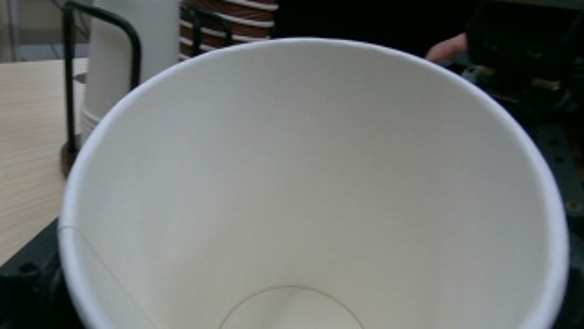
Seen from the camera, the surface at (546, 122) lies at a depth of 7.4in.
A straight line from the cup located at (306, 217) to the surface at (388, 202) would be 1.3in long.
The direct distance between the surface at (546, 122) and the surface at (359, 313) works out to 4.8in.
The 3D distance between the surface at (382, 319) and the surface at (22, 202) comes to 9.9in.
